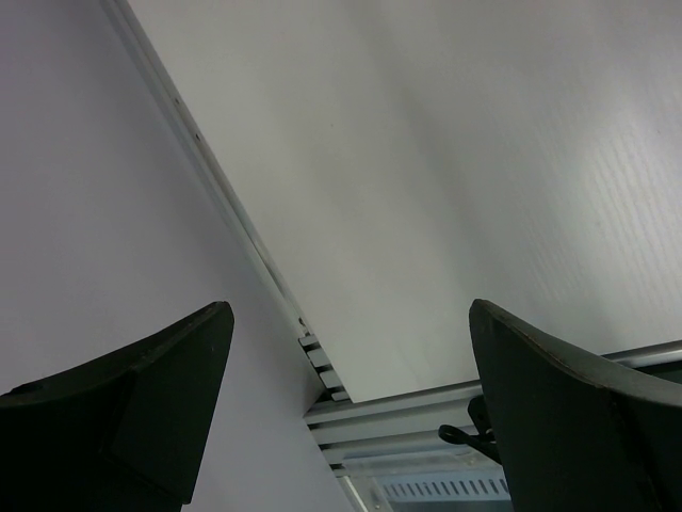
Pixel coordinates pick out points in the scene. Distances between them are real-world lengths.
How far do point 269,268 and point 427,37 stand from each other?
0.280 meters

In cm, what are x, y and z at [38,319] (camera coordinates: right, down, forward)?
(-24.7, 5.0, 33.1)

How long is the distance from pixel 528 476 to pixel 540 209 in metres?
0.244

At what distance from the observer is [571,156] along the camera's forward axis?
0.929ft

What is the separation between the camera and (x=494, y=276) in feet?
1.109

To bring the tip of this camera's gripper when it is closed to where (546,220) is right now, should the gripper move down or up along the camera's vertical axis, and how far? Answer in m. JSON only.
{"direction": "up", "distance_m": 0.046}

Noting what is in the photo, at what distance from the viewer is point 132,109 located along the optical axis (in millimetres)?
459

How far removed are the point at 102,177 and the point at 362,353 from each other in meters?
0.315

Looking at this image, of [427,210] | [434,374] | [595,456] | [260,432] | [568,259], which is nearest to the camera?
[595,456]

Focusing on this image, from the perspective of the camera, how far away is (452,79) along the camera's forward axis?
29.9cm

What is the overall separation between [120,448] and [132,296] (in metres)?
0.354

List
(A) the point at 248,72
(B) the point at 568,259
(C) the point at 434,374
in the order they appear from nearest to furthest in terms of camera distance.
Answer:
(B) the point at 568,259
(A) the point at 248,72
(C) the point at 434,374

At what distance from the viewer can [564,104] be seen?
0.900 ft

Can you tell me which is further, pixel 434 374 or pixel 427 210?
pixel 434 374

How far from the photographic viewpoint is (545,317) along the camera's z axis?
1.086 ft

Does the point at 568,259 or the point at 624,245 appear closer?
the point at 624,245

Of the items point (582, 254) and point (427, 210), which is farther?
point (427, 210)

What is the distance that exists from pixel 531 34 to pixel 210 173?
13.37 inches

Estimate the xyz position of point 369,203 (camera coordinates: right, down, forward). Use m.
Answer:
(0.020, -0.047, 0.365)

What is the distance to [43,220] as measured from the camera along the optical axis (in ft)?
1.168

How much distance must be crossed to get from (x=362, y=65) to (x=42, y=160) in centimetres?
29.8

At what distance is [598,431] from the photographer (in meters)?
0.070

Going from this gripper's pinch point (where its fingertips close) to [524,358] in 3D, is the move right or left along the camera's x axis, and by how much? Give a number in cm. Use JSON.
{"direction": "right", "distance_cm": 4.2}

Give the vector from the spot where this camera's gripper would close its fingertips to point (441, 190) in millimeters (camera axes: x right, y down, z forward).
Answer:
(75, -72, 183)

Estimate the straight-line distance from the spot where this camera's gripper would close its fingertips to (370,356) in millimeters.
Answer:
289

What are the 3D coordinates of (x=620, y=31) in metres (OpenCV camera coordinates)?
(0.165, -0.136, 0.248)

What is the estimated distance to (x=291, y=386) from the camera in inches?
19.77
